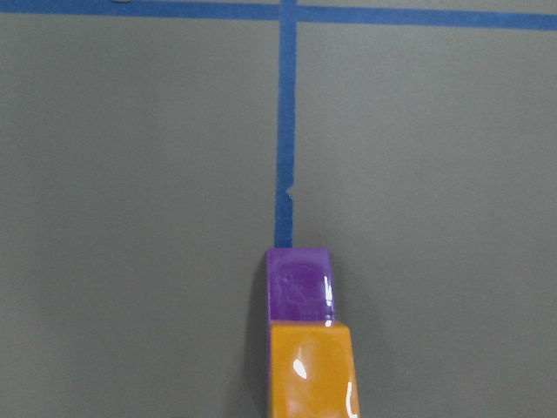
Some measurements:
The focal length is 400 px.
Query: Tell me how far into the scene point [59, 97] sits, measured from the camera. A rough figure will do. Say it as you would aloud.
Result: two hundred twenty-one millimetres
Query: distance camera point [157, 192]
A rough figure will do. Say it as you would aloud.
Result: two hundred seventeen millimetres
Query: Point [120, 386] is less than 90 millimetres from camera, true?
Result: no
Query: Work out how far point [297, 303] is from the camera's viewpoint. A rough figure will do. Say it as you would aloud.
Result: one hundred eighty-four millimetres
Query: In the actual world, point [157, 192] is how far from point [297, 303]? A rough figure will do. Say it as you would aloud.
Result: ninety-six millimetres
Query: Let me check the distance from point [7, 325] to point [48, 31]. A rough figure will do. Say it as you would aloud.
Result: one hundred sixty-one millimetres
